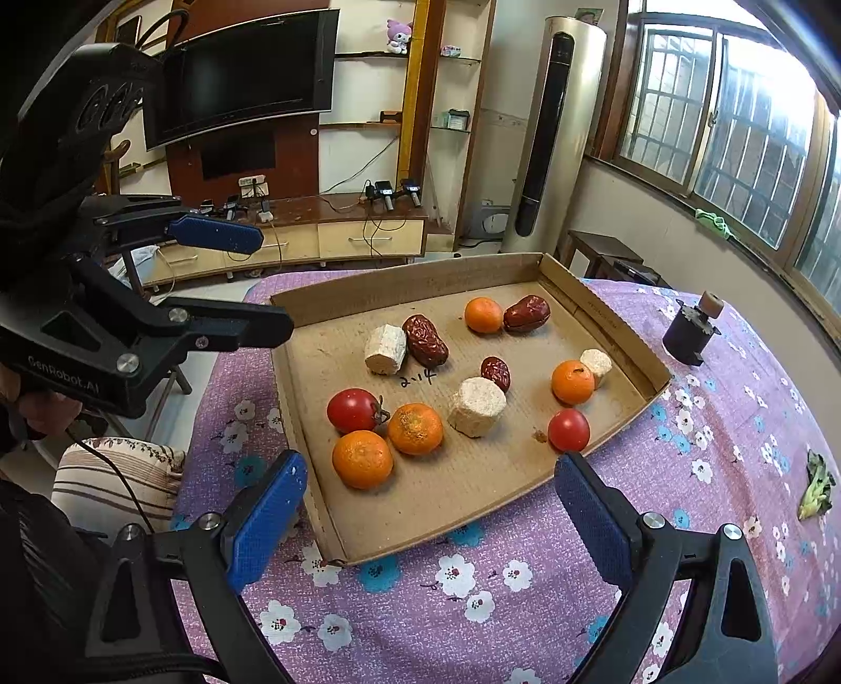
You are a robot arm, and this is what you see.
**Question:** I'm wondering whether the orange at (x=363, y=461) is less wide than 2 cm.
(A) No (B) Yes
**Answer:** A

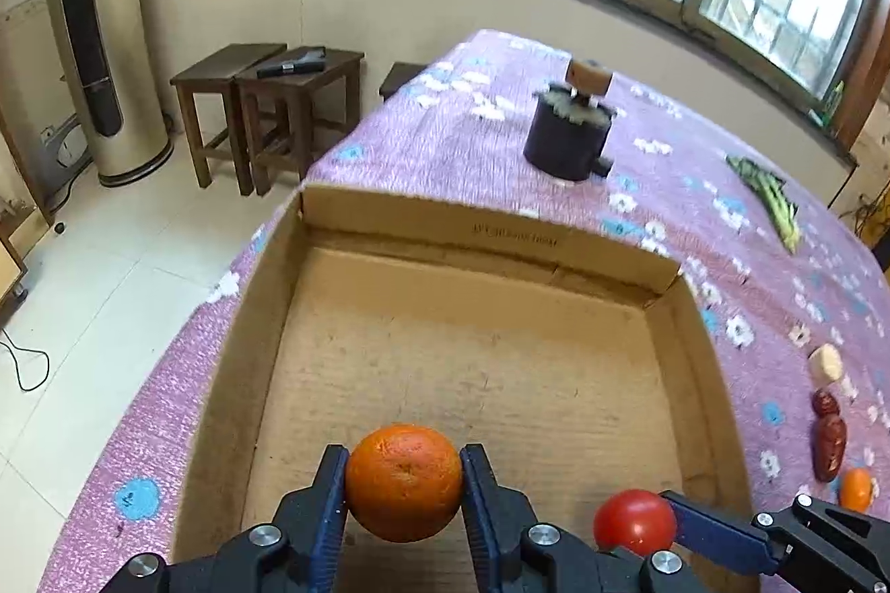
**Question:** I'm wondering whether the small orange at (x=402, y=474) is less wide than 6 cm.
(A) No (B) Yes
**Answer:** B

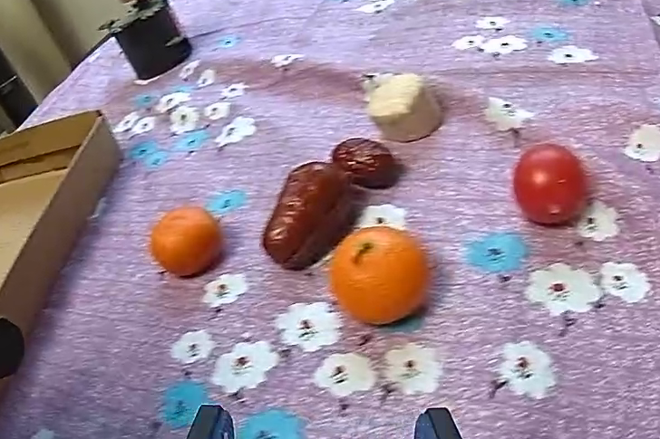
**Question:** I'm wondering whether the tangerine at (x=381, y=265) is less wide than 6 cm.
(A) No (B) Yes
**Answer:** B

